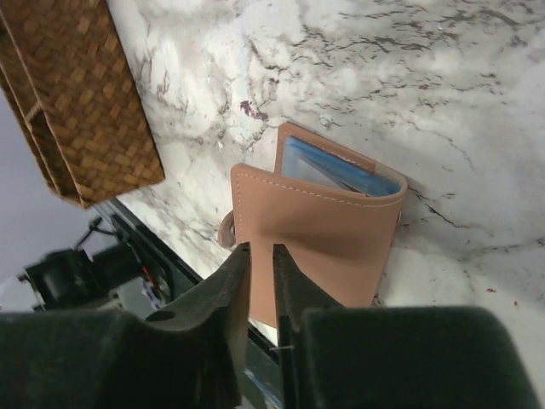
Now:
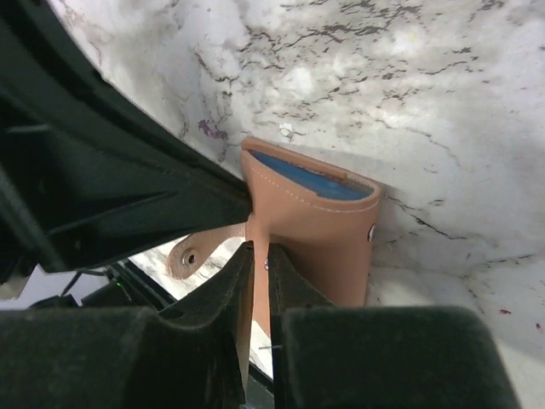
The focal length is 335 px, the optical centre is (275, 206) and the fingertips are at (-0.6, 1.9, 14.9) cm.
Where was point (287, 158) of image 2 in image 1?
[322, 145]
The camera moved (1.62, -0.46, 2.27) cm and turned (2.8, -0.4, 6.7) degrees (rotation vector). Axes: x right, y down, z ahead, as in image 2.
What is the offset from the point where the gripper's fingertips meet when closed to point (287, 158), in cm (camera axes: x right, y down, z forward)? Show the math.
In image 1: (322, 145)
Lens distortion: small
Without the rotation = (322, 145) rotated by (-2.8, 0.4, -6.7) degrees = (318, 157)
Disparity in x = 318 - 287 = 31 px
Pixels from centre = 318 - 275 = 43 px
Depth = (focal length * move right - pixels from centre * move ahead) / disparity = (335 * 1.62 - 43 * 2.27) / 31 = (542.7 - 97.61) / 31 = 445.09 / 31 = 14.4 cm
Right of the camera = (x - centre x) * depth / focal length = (287 - 275) * 14.4 / 335 = 0.5 cm
Down from the camera = (y - centre y) * depth / focal length = (158 - 206) * 14.4 / 335 = -2.1 cm
From the fingertips = (right, down, depth) - fingertips = (0.5, -2.1, 14.4) - (-0.6, 1.9, 14.9) = (1.1, -4.0, -0.5) cm
If I closed now, would that point be between the fingertips? no
